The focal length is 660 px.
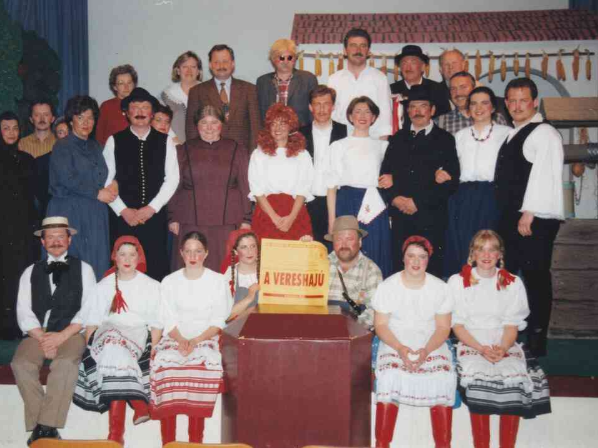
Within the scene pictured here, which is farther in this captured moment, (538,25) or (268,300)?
(538,25)

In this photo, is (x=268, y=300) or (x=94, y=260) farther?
(x=94, y=260)

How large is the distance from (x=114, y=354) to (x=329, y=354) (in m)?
1.36

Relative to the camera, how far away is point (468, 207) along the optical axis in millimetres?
4331

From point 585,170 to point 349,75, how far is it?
7.37 feet

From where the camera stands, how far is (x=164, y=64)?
211 inches

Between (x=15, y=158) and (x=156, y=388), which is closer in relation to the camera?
(x=156, y=388)

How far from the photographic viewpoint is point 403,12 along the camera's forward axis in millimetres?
5838

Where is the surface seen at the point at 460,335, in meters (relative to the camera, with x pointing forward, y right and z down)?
(3.68, 0.89, 0.62)

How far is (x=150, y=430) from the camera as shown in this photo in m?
3.88

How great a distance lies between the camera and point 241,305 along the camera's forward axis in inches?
150

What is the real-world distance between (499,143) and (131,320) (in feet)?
8.46

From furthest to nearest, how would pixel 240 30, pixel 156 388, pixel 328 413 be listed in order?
pixel 240 30, pixel 156 388, pixel 328 413

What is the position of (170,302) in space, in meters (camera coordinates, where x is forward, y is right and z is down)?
(3.79, -0.74, 0.45)

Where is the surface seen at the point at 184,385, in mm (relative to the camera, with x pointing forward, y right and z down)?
(3466, -602, 854)

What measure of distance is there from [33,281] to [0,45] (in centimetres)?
261

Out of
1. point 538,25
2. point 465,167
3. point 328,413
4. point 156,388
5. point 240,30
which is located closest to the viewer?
point 328,413

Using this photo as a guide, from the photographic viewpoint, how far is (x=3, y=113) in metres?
4.70

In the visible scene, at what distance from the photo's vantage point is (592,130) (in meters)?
6.21

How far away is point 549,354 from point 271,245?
205 cm

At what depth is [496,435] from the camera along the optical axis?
151 inches

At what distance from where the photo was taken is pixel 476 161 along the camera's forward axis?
434 cm

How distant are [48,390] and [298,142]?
219 cm
